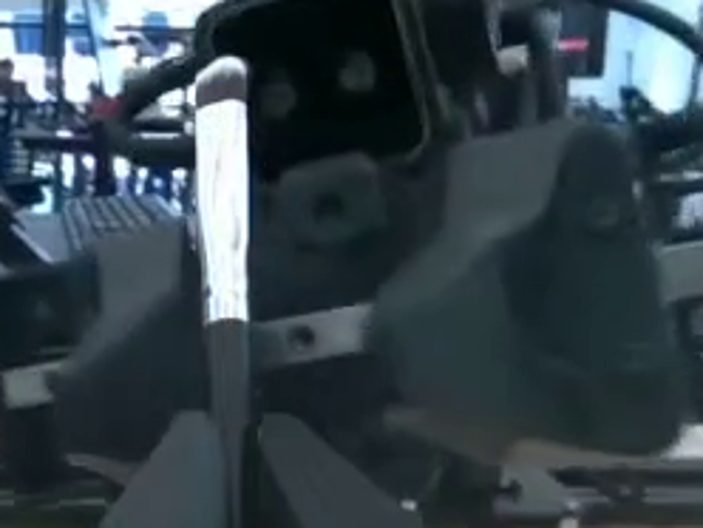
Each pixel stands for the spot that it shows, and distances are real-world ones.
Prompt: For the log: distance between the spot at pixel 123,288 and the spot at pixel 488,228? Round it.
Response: 7 centimeters

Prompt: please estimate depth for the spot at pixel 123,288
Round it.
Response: 17 centimeters

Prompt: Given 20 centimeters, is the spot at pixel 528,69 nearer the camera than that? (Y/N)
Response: N

